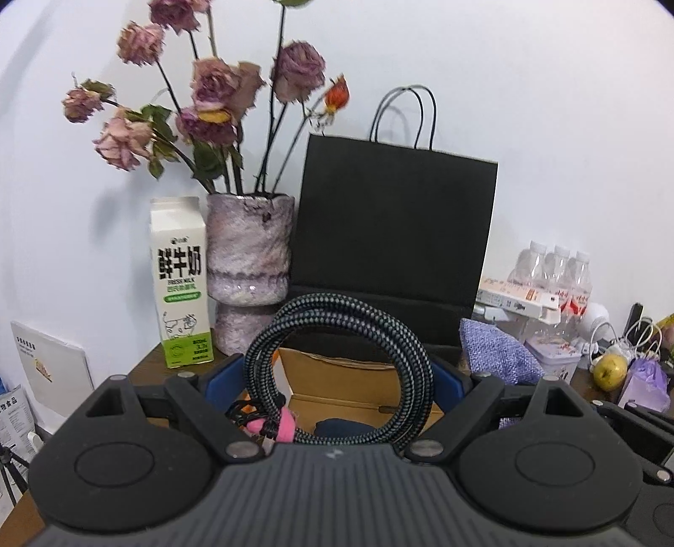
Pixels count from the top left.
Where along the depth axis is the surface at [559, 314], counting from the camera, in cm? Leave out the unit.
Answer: 37.4
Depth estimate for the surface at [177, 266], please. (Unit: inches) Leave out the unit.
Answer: 14.4
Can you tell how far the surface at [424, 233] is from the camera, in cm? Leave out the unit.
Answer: 38.7
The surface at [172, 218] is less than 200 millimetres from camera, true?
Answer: No.
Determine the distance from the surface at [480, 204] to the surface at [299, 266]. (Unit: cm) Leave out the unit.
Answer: 24.9
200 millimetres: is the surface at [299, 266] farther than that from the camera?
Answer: Yes.
